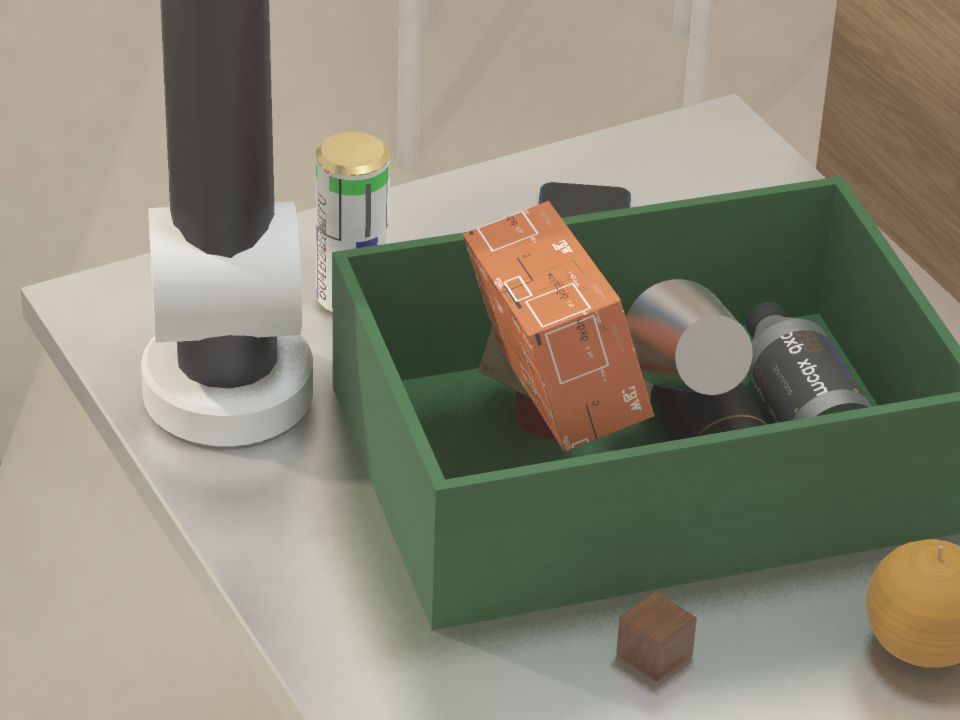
> Need depth of point (x=725, y=523) from the camera. A rough figure will do. Reply in plain English.
Measured from the camera, point (x=725, y=523) is 1.9 metres away.
> Give me the depth of the can located at (x=349, y=200). A rough figure will do. Reply in plain English.
The camera sees the can located at (x=349, y=200) at a depth of 2.0 metres.
> What distance separates point (x=926, y=30) from the camera? A rough figure will do. Reply in plain English.
The z-distance from the camera to point (x=926, y=30) is 2.3 metres.
> Please tell me the depth of the cup located at (x=688, y=339) as seen from the camera. A rough figure will do. Reply in plain English.
The cup located at (x=688, y=339) is at a depth of 1.9 metres.
> how far is the block located at (x=656, y=636) from the box located at (x=559, y=325) in real life
A rough figure will do. Reply in plain English.
The box located at (x=559, y=325) and the block located at (x=656, y=636) are 0.2 metres apart.
> Assess if point (x=124, y=369) is at a larger distance from the camera than the box located at (x=559, y=325). (yes/no)
yes
